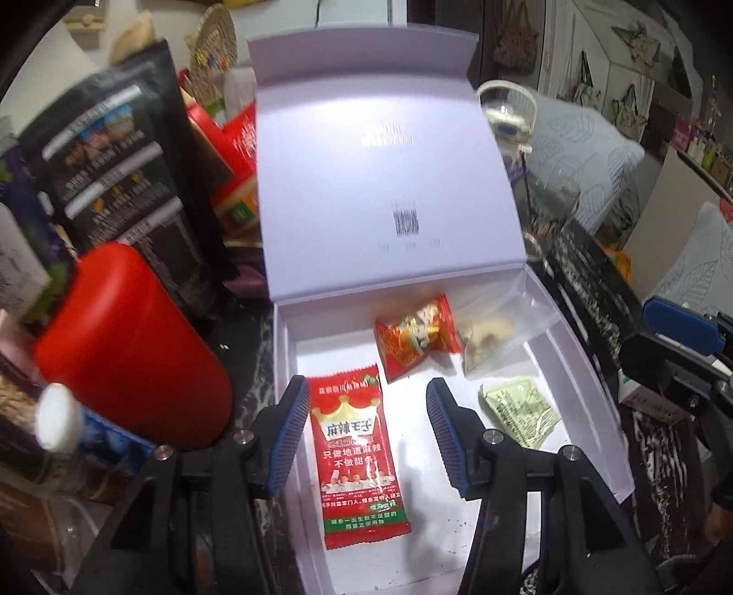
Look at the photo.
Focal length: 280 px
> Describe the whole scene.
An open pale box with a few small packets inside sits on a dark marbled surface, with black gripper fingers in front of it. A red container and a large black pouch stand to the left. Pale cushions and other household items are in the background.
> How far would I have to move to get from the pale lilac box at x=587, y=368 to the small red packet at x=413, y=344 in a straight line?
approx. 0.142 m
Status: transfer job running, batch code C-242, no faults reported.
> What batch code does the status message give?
The batch code is C-242.
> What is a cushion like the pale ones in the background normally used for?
It is used to support or cushion someone who is sitting or lying down.
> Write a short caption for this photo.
Gripper above an open snack box
